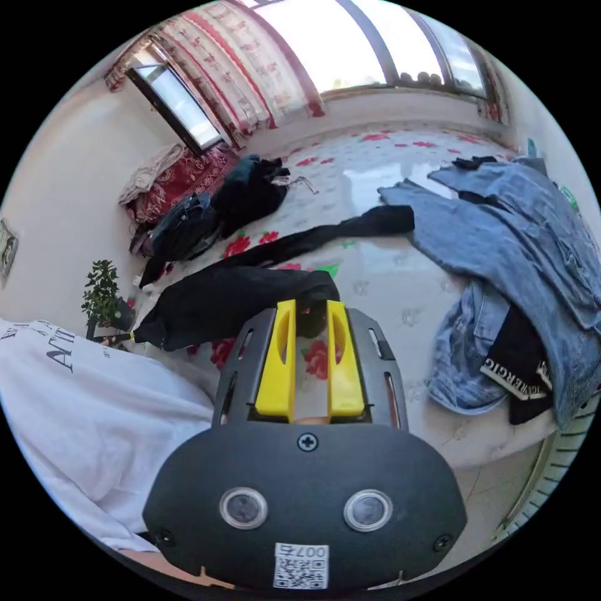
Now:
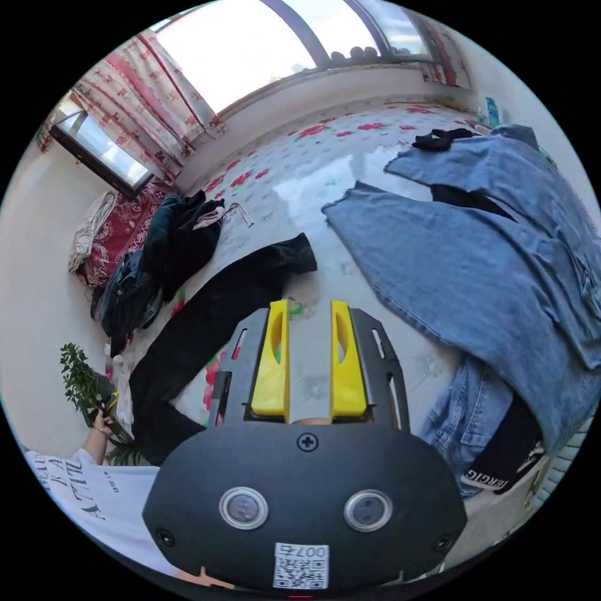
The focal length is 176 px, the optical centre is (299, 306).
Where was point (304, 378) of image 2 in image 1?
[352, 282]
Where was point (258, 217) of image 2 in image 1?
[323, 189]
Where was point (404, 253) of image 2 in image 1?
[431, 223]
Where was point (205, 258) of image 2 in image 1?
[271, 210]
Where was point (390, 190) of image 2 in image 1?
[429, 188]
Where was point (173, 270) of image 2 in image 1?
[241, 211]
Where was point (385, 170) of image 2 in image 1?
[428, 176]
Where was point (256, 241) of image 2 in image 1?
[319, 204]
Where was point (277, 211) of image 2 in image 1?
[340, 187]
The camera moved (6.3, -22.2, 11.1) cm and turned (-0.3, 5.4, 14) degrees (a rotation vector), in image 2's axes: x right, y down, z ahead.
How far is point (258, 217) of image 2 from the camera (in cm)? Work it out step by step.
Match in image 1: (323, 189)
Lens distortion: too large to triangulate
Estimated depth ≈ 59.9 cm
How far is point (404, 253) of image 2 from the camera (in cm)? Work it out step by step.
Match in image 1: (431, 223)
Lens distortion: too large to triangulate
Estimated depth ≈ 32.5 cm
